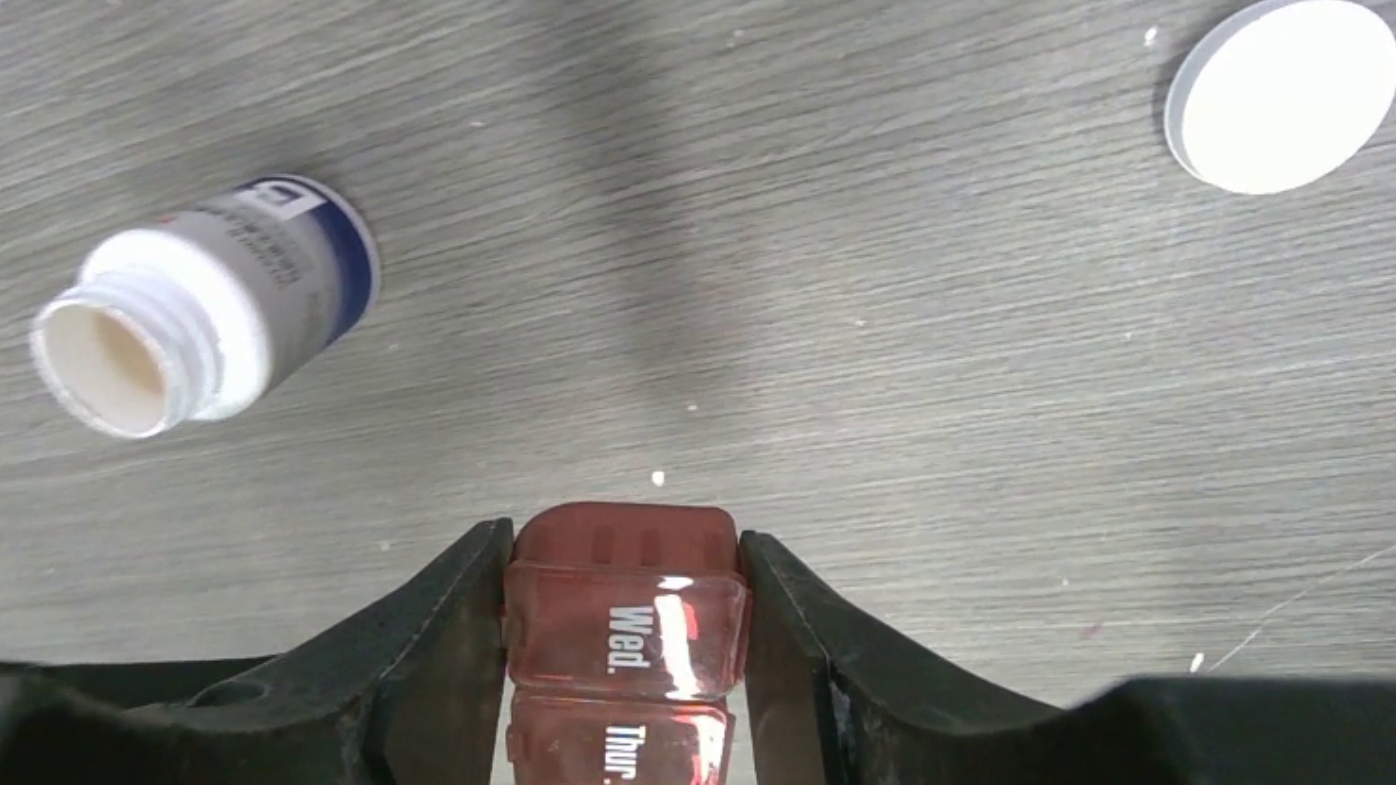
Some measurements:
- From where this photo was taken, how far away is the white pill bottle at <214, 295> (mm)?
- Approx. 189mm
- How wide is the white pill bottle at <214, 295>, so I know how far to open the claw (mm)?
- Approx. 49mm
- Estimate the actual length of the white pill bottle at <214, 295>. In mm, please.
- Approx. 92mm
